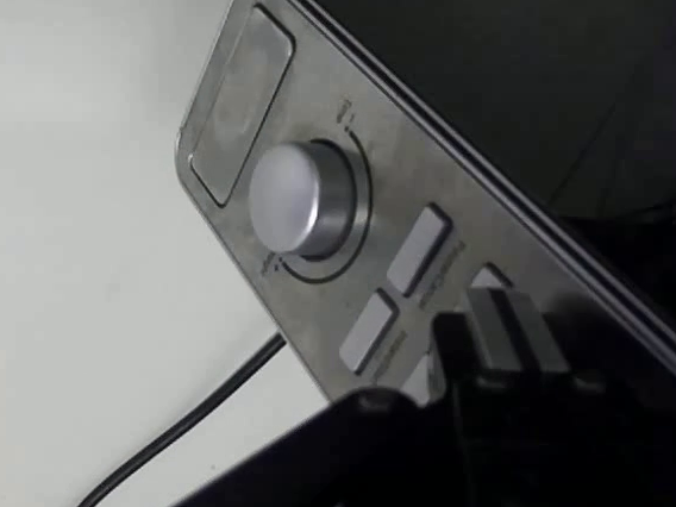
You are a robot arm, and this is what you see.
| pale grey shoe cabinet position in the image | Not visible. |
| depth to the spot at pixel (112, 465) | 16 inches. |
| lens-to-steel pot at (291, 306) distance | Not in this picture. |
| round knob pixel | (301, 198) |
